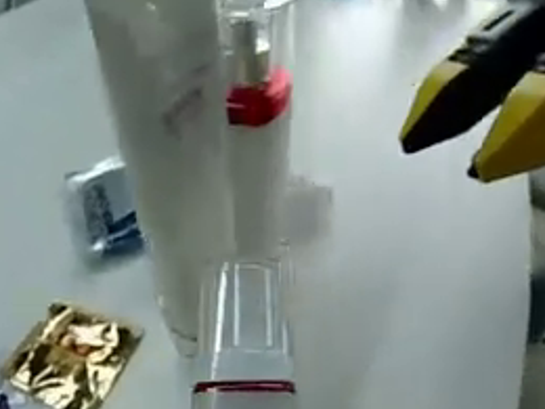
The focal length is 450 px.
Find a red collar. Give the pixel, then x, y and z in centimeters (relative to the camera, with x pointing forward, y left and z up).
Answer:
(256,118), at (17.4, 0.6, 3.4)

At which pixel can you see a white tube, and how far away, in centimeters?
[164, 128], 12.8 centimeters

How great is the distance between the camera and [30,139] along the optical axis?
1.315 feet

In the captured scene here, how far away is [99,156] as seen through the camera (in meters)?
0.371

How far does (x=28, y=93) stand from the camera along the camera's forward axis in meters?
0.493

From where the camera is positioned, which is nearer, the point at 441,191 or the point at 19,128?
the point at 441,191

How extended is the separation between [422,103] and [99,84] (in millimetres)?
433

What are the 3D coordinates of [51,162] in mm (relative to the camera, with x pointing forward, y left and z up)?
(366, 198, 43)

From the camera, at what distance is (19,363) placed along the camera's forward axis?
0.690 feet

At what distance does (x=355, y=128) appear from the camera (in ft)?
1.354

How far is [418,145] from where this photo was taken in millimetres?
171

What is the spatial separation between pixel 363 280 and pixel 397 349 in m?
0.053

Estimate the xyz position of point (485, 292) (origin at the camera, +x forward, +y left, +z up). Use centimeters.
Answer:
(26.4, -14.1, -5.3)

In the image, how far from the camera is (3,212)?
1.027 ft

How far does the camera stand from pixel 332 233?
0.990 ft

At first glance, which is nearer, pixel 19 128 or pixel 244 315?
pixel 244 315

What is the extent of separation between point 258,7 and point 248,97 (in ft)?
0.120

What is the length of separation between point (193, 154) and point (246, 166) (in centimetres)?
4.0

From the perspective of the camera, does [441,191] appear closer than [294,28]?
Yes
